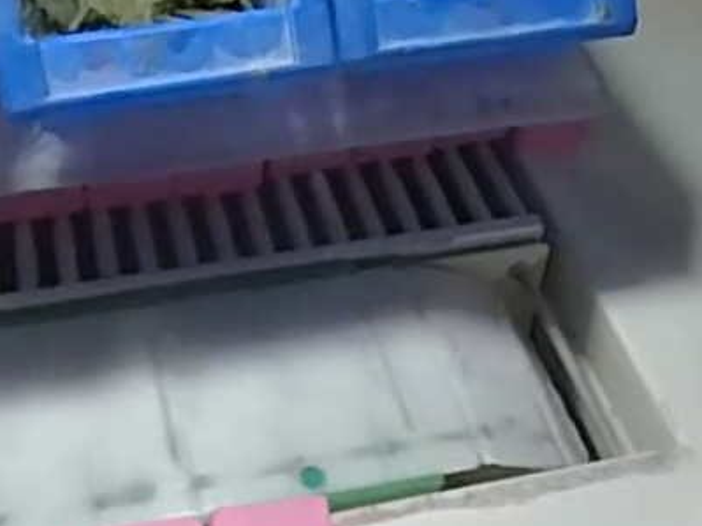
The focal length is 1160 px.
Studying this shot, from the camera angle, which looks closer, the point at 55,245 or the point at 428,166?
the point at 55,245

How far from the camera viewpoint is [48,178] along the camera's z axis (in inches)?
16.85

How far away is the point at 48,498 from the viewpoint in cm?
44.4

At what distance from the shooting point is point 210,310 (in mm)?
520

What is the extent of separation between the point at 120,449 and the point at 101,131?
0.127 meters

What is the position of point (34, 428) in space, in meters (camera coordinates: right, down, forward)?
(-0.127, 0.066, 0.465)

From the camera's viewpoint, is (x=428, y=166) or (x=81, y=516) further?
(x=428, y=166)

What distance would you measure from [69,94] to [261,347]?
0.481 ft

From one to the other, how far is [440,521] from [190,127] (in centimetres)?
18.1

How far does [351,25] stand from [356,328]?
144 mm

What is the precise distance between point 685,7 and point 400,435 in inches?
14.70

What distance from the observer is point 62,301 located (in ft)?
1.719

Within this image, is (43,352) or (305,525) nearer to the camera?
(305,525)

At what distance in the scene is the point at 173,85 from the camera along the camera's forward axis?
417 millimetres

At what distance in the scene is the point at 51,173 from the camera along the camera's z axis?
0.428 meters

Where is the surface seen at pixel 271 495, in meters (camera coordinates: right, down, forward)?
(-0.031, 0.089, 0.451)

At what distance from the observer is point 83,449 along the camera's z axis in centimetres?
46.0

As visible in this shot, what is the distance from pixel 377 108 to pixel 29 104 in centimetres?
14.0

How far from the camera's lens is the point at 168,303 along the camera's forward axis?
525 mm

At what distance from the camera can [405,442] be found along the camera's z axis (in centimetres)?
47.3

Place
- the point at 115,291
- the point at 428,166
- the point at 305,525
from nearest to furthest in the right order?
the point at 305,525 < the point at 115,291 < the point at 428,166

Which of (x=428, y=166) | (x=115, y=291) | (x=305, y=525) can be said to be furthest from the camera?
(x=428, y=166)

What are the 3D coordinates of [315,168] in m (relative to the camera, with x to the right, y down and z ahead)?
(-0.018, -0.049, 0.594)
